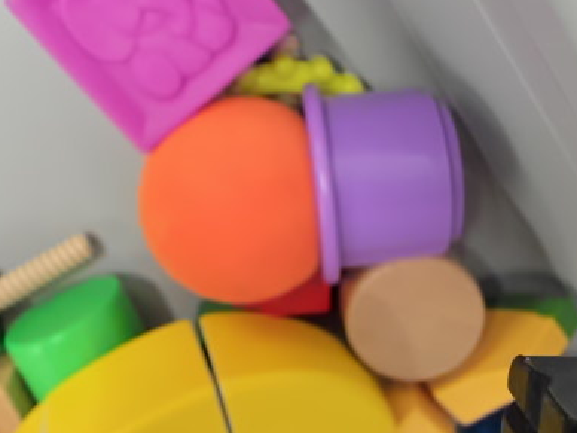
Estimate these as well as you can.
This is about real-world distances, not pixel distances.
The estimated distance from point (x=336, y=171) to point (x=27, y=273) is 12.4 centimetres.
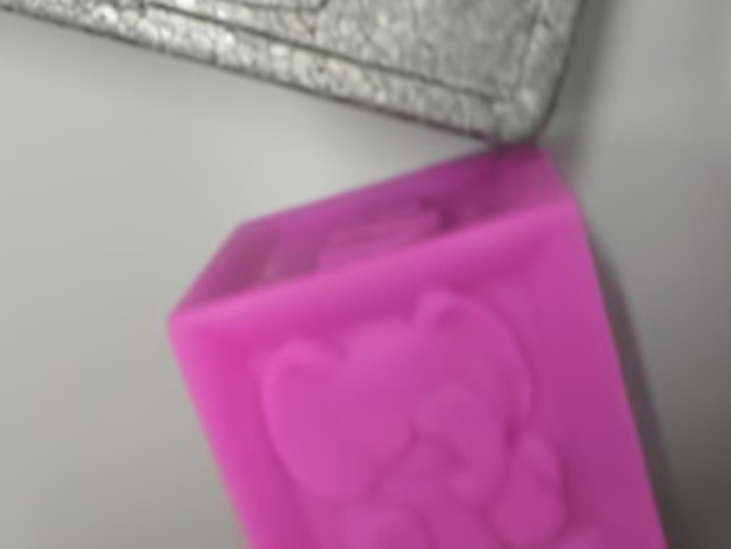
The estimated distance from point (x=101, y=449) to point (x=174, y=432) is 1.4 centimetres.
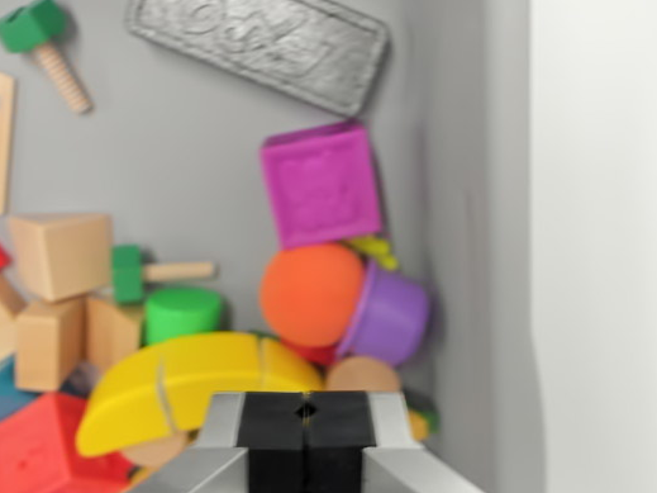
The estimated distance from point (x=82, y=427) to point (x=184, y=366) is 6.3 centimetres.
